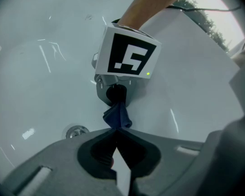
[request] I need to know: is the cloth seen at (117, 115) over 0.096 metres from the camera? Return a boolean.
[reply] True
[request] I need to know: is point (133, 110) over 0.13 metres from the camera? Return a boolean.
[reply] True
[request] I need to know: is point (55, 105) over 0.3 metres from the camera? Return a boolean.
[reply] False
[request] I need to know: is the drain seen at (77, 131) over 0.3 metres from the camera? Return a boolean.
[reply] False
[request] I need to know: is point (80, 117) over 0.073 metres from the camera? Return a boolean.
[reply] True
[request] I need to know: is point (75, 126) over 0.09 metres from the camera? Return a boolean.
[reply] True
